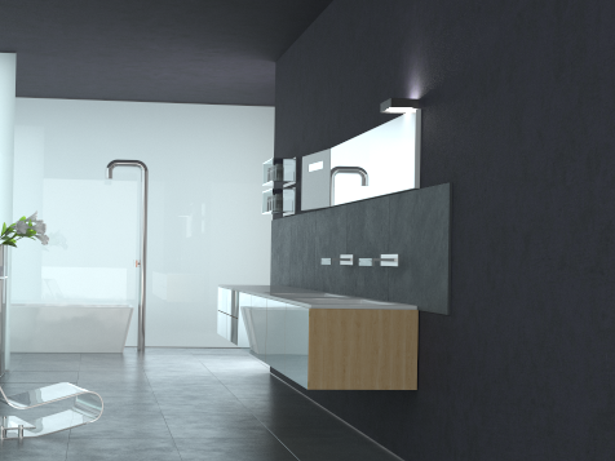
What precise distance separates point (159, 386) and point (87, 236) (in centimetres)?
573

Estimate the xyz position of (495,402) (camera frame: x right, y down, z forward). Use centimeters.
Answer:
(100, 92, 617)

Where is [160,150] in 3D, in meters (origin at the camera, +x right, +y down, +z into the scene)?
(-2.26, -1.23, 17.56)

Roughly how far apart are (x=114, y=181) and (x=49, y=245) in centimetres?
139

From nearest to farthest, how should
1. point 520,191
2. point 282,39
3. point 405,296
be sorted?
1. point 520,191
2. point 405,296
3. point 282,39

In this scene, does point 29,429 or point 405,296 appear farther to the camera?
point 29,429

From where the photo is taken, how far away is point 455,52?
7.01 m

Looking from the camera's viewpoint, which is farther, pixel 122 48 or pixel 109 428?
pixel 122 48

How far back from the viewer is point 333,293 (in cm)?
1008

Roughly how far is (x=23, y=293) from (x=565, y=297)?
13.0 meters

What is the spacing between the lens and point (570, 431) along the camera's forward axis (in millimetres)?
5214

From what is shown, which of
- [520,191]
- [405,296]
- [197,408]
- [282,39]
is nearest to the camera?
[520,191]

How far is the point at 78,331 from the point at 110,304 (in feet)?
4.30

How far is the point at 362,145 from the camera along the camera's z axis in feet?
30.2

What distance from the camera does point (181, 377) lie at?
1308 centimetres

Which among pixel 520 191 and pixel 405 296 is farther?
pixel 405 296

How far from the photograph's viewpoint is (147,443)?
27.4 ft

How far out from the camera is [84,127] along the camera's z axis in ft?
56.9

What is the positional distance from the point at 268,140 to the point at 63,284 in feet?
12.7

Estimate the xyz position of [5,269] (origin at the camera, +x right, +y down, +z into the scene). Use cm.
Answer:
(-345, 44, 1295)

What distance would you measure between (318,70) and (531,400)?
6197mm

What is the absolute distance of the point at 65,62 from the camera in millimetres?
14172

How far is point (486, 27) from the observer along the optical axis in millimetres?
6468
